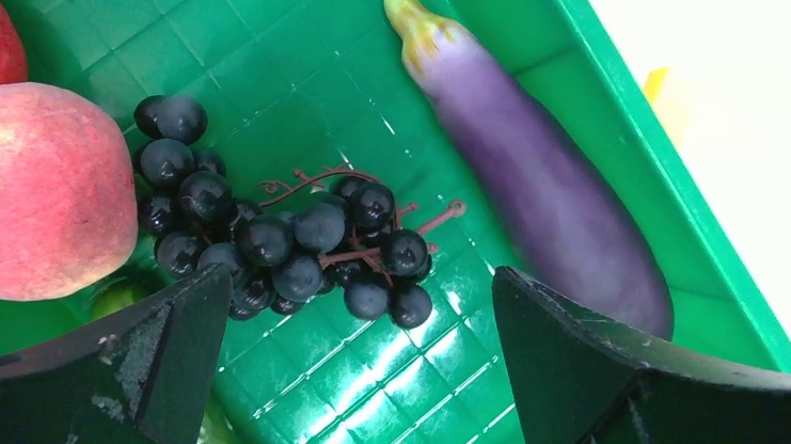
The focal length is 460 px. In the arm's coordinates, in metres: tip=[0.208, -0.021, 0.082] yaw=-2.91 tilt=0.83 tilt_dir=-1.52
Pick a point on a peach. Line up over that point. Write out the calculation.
Peach: pixel (18, 195)
Spot straight below the gripper: (342, 263)
Offset right in the picture: about -0.099 m
Offset up in the picture: about 0.026 m
Picture right, in the arm's axes = (cos(yaw), sin(yaw)) = (cos(-2.91), sin(-2.91)) = (-0.973, -0.230)
Picture up, in the arm's axes = (-sin(yaw), cos(yaw)) = (0.230, -0.973)
Move = offset right * picture right + offset up * picture up = -0.099 * (-0.973, -0.230) + 0.026 * (0.230, -0.973) = (0.102, -0.003) m
Target = tip + move = (0.208, -0.021) + (0.102, -0.003) = (0.310, -0.024) m
Distance to move = sqrt(0.102^2 + (-0.003)^2) = 0.102 m
Lined up before the move (within 0.02 m)? 0.102 >= 0.02, so no
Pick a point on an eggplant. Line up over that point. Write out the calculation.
Eggplant: pixel (578, 241)
Spot straight below the gripper: (342, 263)
Offset right in the picture: about 0.097 m
Offset up in the picture: about 0.008 m
Picture right, in the arm's axes = (cos(yaw), sin(yaw)) = (cos(-2.91), sin(-2.91)) = (-0.973, -0.230)
Picture up, in the arm's axes = (-sin(yaw), cos(yaw)) = (0.230, -0.973)
Move = offset right * picture right + offset up * picture up = 0.097 * (-0.973, -0.230) + 0.008 * (0.230, -0.973) = (-0.093, -0.030) m
Target = tip + move = (0.208, -0.021) + (-0.093, -0.030) = (0.115, -0.051) m
Distance to move = sqrt((-0.093)^2 + (-0.030)^2) = 0.098 m
Lined up before the move (within 0.02 m)? 0.098 >= 0.02, so no
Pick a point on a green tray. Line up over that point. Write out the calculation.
Green tray: pixel (351, 396)
Spot straight below the gripper: (342, 263)
Offset right in the picture: about 0.011 m
Offset up in the picture: about -0.070 m
Picture right, in the arm's axes = (cos(yaw), sin(yaw)) = (cos(-2.91), sin(-2.91)) = (-0.973, -0.230)
Picture up, in the arm's axes = (-sin(yaw), cos(yaw)) = (0.230, -0.973)
Move = offset right * picture right + offset up * picture up = 0.011 * (-0.973, -0.230) + (-0.070) * (0.230, -0.973) = (-0.027, 0.066) m
Target = tip + move = (0.208, -0.021) + (-0.027, 0.066) = (0.181, 0.045) m
Distance to move = sqrt((-0.027)^2 + 0.066^2) = 0.071 m
Lined up before the move (within 0.02 m)? 0.071 >= 0.02, so no
